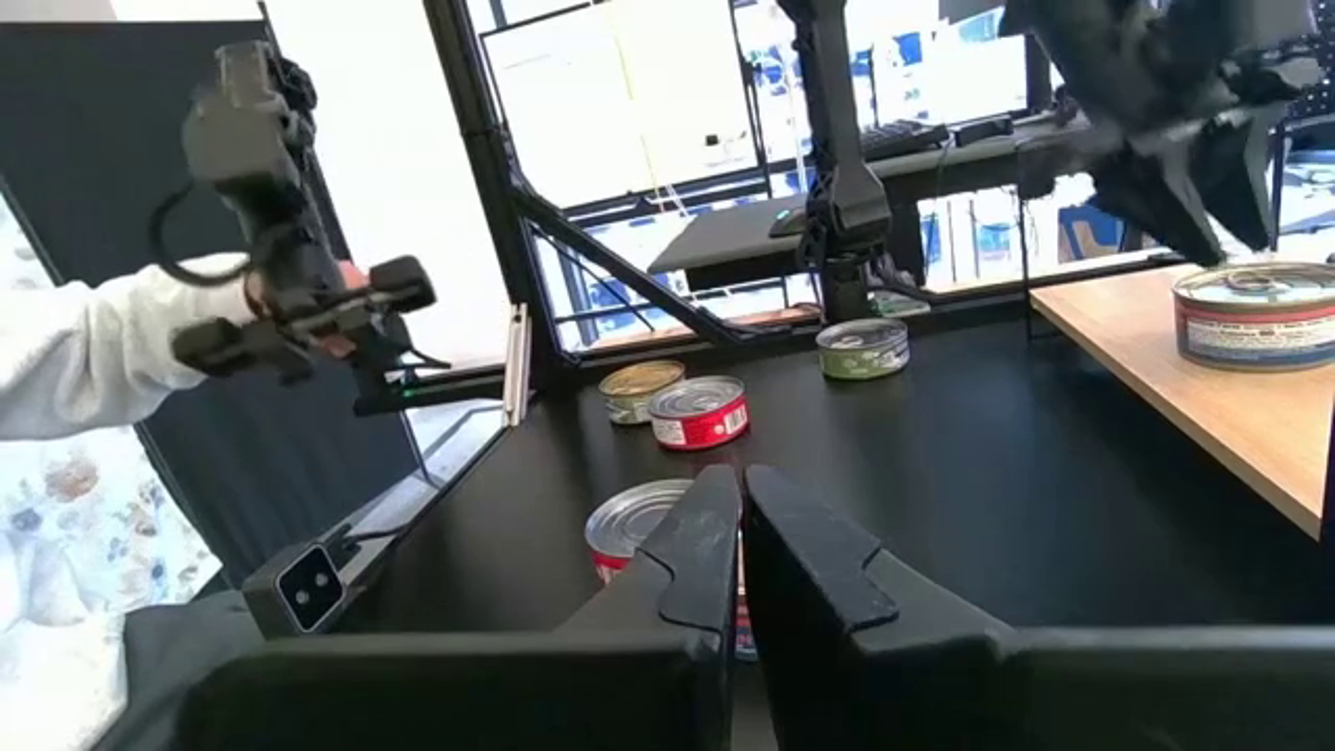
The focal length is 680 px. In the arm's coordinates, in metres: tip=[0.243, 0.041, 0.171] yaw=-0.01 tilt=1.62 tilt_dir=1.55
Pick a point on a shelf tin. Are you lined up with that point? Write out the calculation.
Shelf tin: at (1256, 316)
Where the gripper would land if it went straight down: below the image
Error right in the image ≈ 0.302 m
Error up in the image ≈ 0.280 m
Image right, in the arm's axes = (cos(yaw), sin(yaw)) = (cos(-0.01), sin(-0.01)) = (1.000, -0.010)
Image up, in the arm's axes = (-sin(yaw), cos(yaw)) = (0.010, 1.000)
Move = error right * image right + error up * image up = 0.302 * (1.000, -0.010) + 0.280 * (0.010, 1.000) = (0.305, 0.277) m
Target = tip + move = (0.243, 0.041) + (0.305, 0.277) = (0.548, 0.318) m
Length of the move = sqrt(0.305^2 + 0.277^2) = 0.412 m
Lined up (within 0.02 m)? 0.412 >= 0.02, so no
